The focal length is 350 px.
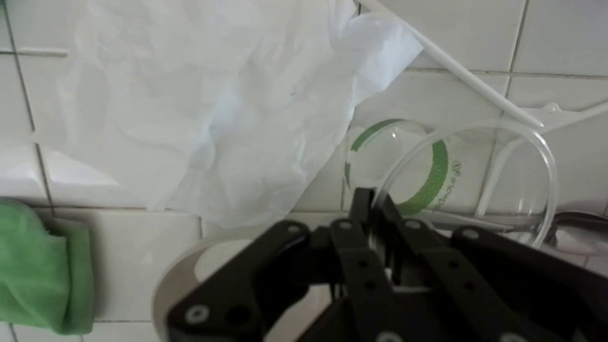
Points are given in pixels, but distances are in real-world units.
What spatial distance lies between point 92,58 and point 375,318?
23.5 centimetres

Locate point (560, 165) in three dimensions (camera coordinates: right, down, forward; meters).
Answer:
(0.202, -0.005, 0.276)

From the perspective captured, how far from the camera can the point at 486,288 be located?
0.088m

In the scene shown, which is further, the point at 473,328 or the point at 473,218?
the point at 473,218

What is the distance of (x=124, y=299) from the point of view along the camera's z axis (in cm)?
30.2

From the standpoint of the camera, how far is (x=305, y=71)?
0.783ft

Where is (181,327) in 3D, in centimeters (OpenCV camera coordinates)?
(-2.8, 3.6, 8.0)

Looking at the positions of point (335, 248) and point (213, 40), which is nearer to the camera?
point (335, 248)

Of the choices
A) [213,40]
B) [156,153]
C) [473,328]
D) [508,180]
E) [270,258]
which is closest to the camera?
[473,328]

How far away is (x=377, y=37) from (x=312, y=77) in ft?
0.163

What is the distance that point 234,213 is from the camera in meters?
0.275

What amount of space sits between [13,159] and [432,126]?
1.003 ft

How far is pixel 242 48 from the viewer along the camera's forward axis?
228 millimetres

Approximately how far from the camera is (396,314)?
2.98 inches

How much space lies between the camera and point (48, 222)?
260mm

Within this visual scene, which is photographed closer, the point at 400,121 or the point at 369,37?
the point at 369,37

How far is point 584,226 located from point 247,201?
0.266 m

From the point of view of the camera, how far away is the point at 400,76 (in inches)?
9.60

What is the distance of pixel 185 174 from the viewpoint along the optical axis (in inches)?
10.18

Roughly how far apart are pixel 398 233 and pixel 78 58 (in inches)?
8.83

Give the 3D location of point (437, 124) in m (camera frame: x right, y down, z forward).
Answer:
(0.097, -0.035, 0.257)

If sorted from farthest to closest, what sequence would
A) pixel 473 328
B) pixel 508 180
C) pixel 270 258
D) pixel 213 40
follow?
1. pixel 508 180
2. pixel 213 40
3. pixel 270 258
4. pixel 473 328
